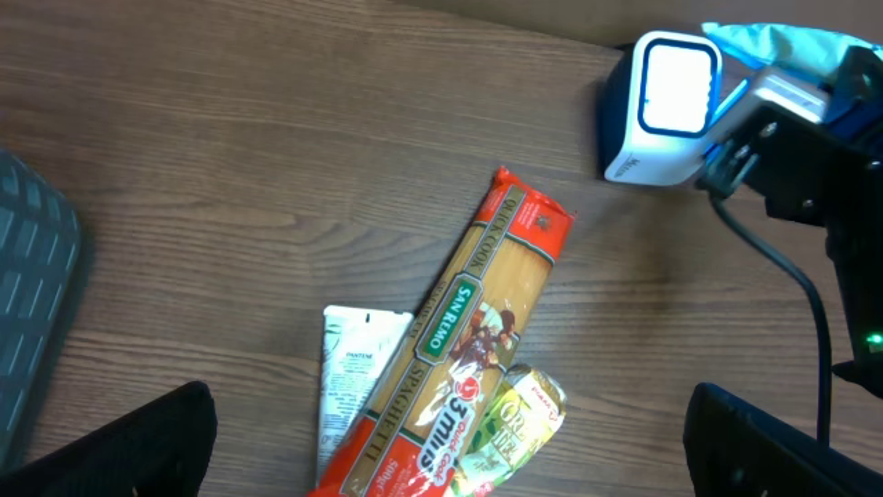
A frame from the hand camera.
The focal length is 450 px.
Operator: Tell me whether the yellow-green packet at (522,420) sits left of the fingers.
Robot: no
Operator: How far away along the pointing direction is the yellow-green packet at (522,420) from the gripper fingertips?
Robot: 17.8 cm
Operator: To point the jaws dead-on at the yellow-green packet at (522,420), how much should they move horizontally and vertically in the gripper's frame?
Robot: 6.0 cm to the right / 19.4 cm down
